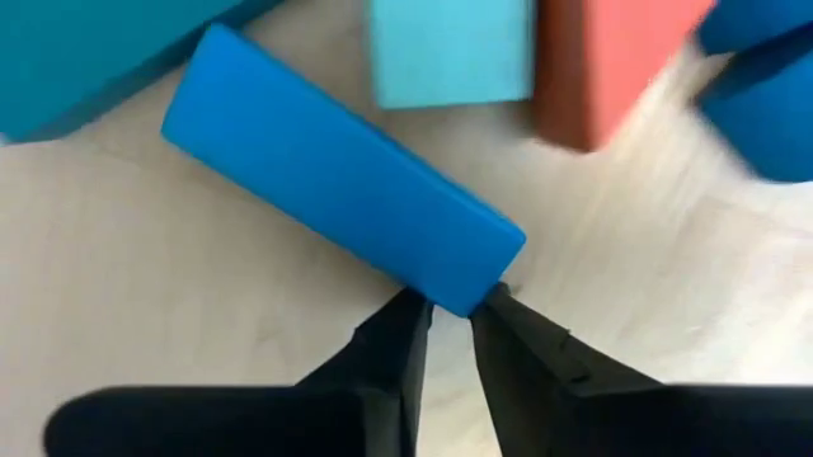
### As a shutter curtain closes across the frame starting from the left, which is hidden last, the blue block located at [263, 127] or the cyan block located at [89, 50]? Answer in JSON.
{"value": "the blue block"}

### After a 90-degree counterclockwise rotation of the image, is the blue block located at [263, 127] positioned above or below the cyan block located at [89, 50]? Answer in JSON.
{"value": "above"}

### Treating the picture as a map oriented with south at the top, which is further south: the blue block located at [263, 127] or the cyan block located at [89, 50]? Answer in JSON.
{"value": "the cyan block"}

